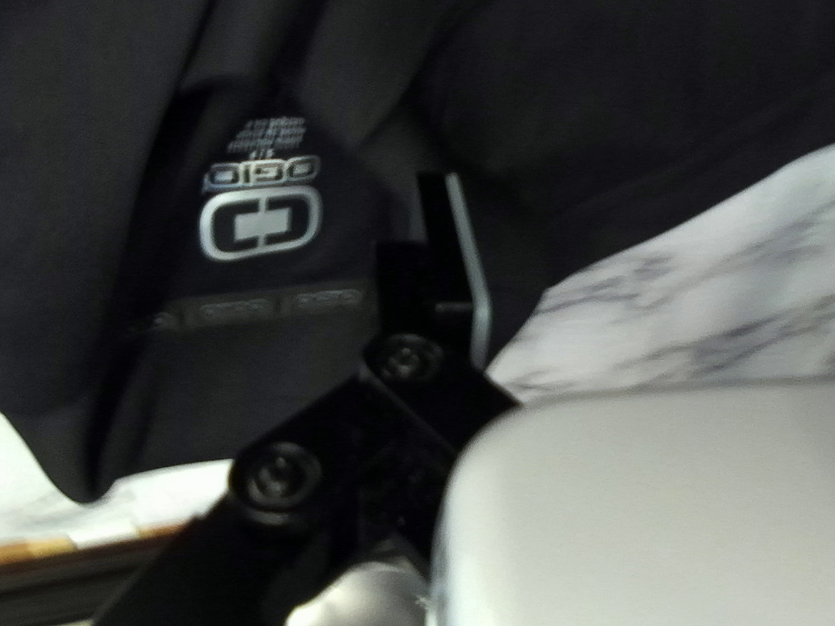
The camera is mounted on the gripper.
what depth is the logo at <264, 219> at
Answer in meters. 0.262 meters
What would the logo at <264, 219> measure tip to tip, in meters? 0.038 meters
